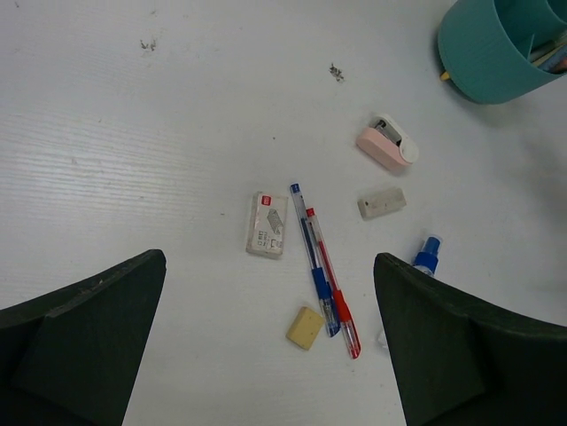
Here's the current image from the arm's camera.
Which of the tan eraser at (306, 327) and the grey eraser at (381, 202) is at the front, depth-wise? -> tan eraser
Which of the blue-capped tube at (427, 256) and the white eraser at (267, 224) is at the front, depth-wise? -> white eraser
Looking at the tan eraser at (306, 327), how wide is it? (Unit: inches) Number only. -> 1
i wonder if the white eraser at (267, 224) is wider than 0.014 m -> Yes.
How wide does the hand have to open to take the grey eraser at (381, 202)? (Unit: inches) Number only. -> 1
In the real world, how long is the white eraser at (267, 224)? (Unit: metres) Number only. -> 0.05
